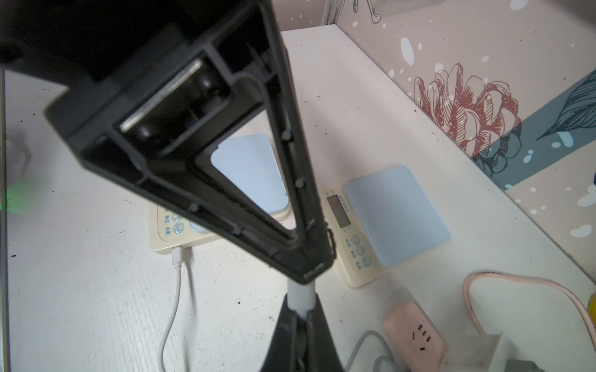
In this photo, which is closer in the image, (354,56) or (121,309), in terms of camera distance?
(121,309)

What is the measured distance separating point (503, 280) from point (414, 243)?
0.555 feet

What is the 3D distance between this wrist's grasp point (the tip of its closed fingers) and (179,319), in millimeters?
210

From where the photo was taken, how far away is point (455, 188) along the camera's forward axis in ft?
1.29

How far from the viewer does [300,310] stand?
0.263ft

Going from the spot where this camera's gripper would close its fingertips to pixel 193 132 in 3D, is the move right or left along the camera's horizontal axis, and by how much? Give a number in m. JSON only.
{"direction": "left", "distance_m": 0.031}

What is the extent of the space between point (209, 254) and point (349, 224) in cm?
19.5

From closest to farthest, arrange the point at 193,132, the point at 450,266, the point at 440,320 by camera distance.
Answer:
the point at 193,132 < the point at 440,320 < the point at 450,266

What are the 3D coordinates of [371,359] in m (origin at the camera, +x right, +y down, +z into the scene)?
(0.085, 0.193, 0.245)

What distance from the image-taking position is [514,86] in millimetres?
389

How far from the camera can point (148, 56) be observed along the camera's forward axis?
0.171 feet

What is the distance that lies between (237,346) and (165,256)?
13.0cm

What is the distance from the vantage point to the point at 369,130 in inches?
16.71

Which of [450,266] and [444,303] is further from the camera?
[450,266]

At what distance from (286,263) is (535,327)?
43.6 centimetres

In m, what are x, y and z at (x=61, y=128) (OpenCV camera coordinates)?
(-0.060, -0.013, 0.052)

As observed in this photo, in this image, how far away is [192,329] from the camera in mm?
228

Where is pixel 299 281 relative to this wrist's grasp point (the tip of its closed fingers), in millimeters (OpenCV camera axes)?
(-1, -18, -20)

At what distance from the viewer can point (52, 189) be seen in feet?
0.89

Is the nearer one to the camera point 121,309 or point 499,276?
point 121,309

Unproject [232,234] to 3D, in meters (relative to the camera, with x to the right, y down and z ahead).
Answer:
(-0.022, 0.016, 0.069)

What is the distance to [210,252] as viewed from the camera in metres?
0.27

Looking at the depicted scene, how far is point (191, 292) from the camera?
0.24 meters

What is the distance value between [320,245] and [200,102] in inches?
2.27

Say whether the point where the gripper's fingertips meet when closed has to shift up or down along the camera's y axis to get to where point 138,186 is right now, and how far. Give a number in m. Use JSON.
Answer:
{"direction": "up", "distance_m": 0.050}

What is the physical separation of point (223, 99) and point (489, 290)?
42.8 centimetres

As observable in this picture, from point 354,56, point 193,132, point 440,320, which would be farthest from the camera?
point 354,56
